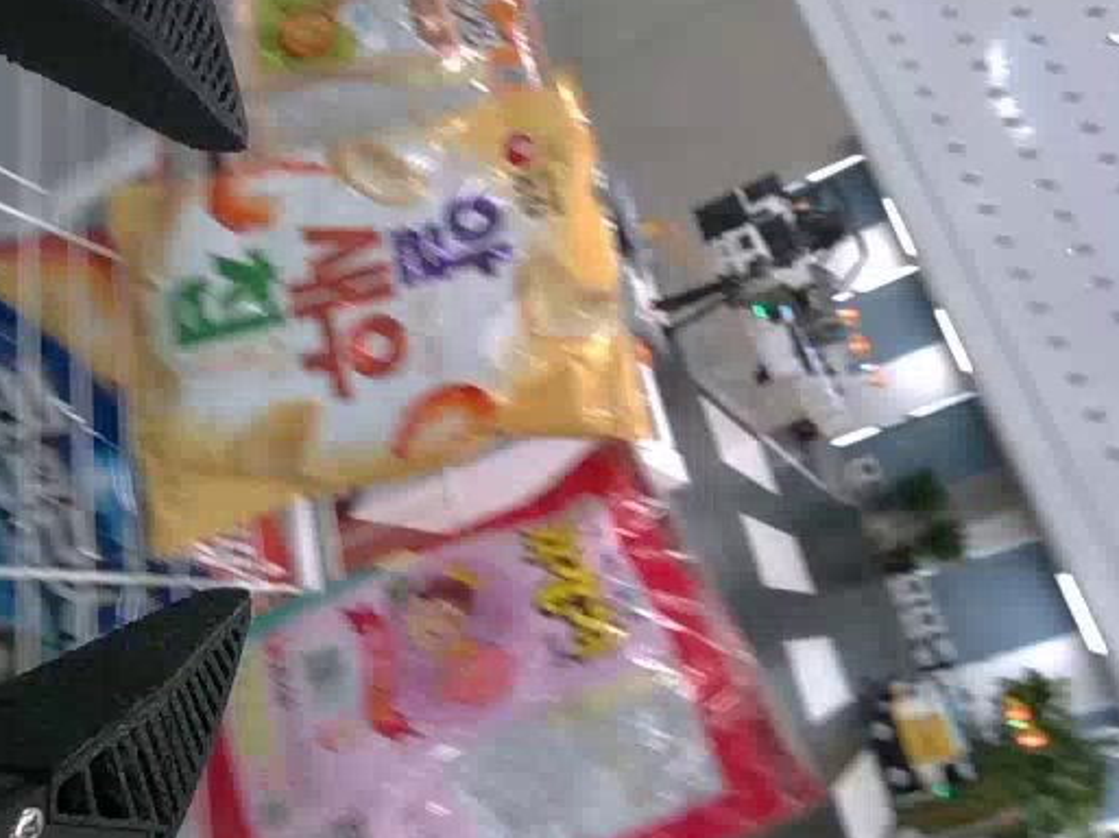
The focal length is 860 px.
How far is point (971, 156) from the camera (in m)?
0.37
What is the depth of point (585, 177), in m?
0.43
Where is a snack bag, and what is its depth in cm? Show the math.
Location: (367, 304)
Edge pixels: (139, 339), (614, 256)
Size in pixels = √((614 - 139)² + (339 - 256)²) = 482 px
Physical size ≈ 22.3 cm
Depth = focal length · physical size / size in pixels = 860 · 22.3 / 482 = 39.8 cm
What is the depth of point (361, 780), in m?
0.34
